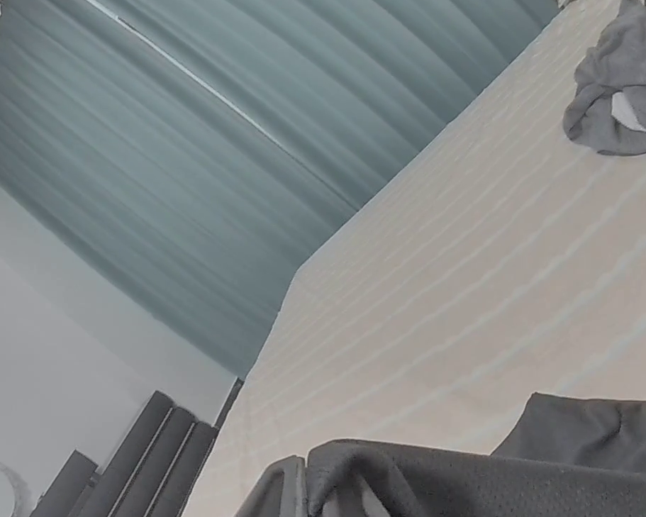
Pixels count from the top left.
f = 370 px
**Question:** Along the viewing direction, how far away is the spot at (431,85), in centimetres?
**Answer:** That's 148 centimetres.

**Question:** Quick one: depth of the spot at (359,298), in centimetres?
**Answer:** I'd say 85 centimetres.

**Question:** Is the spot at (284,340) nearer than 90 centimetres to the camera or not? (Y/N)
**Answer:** N

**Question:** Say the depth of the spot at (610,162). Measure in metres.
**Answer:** Roughly 0.42 metres from the viewpoint.

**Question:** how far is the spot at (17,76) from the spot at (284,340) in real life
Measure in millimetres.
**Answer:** Close to 2377 millimetres.

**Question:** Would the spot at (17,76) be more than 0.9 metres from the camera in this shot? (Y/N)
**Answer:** Y

